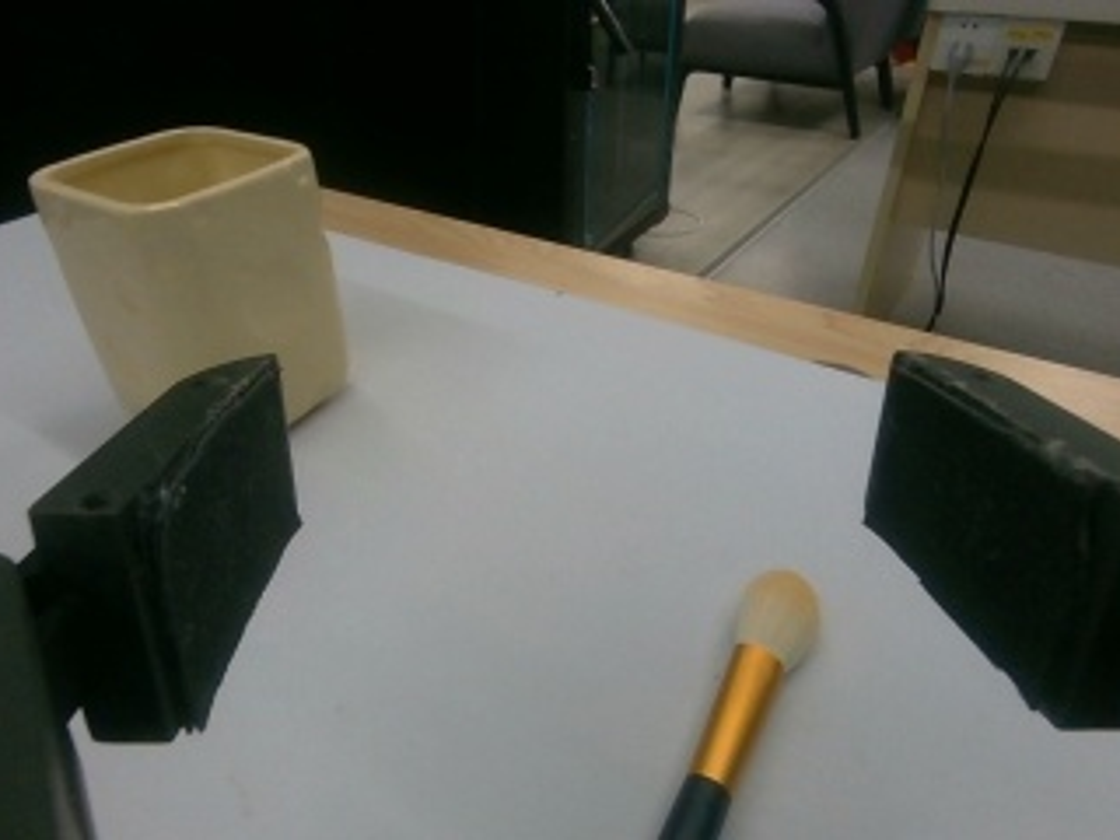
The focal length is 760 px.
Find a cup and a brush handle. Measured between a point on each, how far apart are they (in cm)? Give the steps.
Cup: at (180, 215), depth ~ 25.4 cm
Brush handle: at (701, 806), depth ~ 18.4 cm
Difference in the image plane ~ 22.7 cm
Depth difference = 25.4 - 18.4 = 7.0 cm
Straight-line distance = sqrt(difference in the image plane**2 + depth difference**2) = sqrt(22.7**2 + 7.0**2) = 23.8 cm
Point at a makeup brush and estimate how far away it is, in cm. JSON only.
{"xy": [778, 603], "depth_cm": 23.0}
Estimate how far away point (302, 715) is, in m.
0.219
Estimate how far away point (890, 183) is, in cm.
133.0
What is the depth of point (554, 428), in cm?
33.1
